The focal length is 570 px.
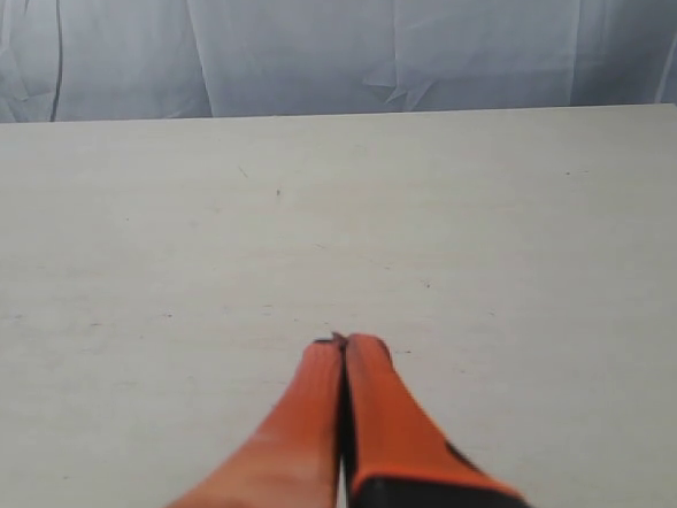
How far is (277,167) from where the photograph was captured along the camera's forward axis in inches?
22.20

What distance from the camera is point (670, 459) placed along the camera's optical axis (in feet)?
0.961

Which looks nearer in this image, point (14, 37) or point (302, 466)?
point (302, 466)

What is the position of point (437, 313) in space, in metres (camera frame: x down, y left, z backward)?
(0.040, -0.067, -0.385)

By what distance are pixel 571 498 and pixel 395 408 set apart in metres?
0.237

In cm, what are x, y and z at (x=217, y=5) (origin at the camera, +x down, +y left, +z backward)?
(-29.3, 14.2, -66.0)

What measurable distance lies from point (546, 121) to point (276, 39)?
0.331 meters

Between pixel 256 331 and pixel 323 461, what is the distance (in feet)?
1.022

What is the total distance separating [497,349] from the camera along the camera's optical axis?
1.168ft

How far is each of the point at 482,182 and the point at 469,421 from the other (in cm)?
26.7

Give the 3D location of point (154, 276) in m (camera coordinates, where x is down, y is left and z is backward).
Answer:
(0.017, 0.139, -0.433)

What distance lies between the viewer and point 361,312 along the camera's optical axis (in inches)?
15.34

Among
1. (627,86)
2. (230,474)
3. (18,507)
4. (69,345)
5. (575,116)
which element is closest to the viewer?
(230,474)

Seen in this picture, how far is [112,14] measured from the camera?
0.676 meters

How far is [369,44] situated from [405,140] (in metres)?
0.157

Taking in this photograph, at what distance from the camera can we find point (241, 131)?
0.639 metres

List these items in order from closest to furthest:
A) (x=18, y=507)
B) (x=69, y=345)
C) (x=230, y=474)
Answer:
(x=230, y=474) → (x=18, y=507) → (x=69, y=345)

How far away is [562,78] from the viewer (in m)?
0.691

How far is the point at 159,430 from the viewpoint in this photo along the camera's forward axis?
0.323 metres

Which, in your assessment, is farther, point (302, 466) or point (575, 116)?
point (575, 116)

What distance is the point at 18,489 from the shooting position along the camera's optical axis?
0.974ft

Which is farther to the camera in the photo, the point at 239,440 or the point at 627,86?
the point at 627,86

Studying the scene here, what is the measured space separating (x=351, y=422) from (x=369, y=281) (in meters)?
0.319
